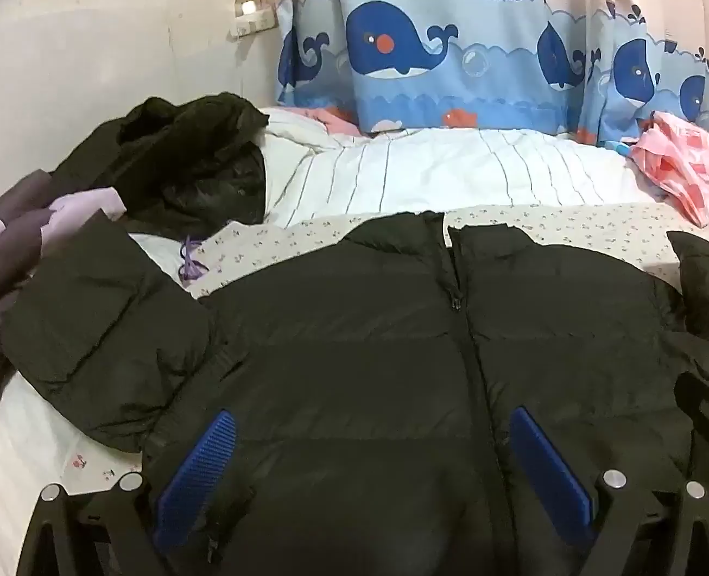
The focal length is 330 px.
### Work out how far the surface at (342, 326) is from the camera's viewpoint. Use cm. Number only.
24.7

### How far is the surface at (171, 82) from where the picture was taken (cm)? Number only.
81.6

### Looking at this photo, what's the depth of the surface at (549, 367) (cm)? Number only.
19.4

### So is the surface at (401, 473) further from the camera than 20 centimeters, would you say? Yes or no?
no

